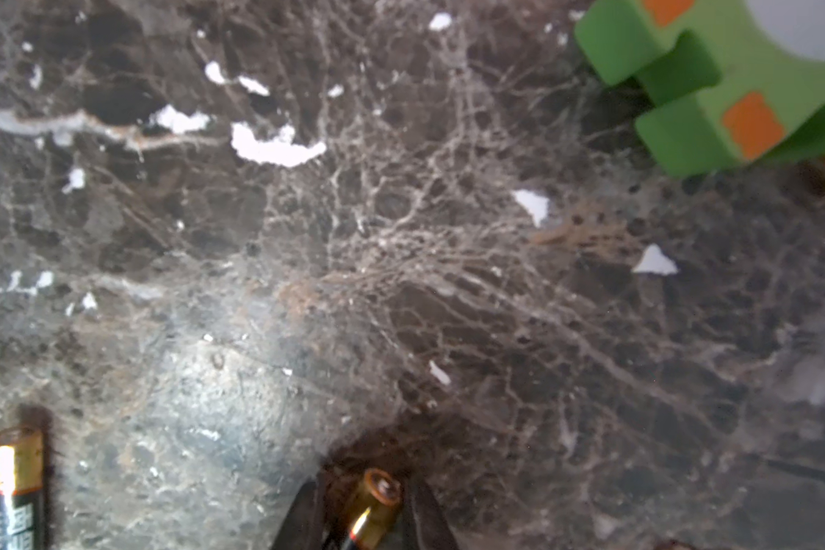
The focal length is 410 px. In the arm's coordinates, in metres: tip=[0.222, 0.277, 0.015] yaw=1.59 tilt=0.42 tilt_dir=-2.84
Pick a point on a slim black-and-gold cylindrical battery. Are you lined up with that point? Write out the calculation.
Slim black-and-gold cylindrical battery: at (373, 516)
Where the gripper would land: (354, 503)
Error right in the image ≈ 0.005 m
Error up in the image ≈ 0.000 m
Image right, in the arm's axes = (cos(yaw), sin(yaw)) = (cos(1.59), sin(1.59)) = (-0.019, 1.000)
Image up, in the arm's axes = (-sin(yaw), cos(yaw)) = (-1.000, -0.019)
Move = error right × image right + error up × image up = 0.005 × (-0.019, 1.000) + 0.000 × (-1.000, -0.019) = (0.000, 0.005) m
Goal = tip + move = (0.222, 0.277) + (0.000, 0.005) = (0.222, 0.282) m
Length of the move = √(0.000² + 0.005²) = 0.005 m
Lined up (within 0.02 m)? 0.005 < 0.02, so yes
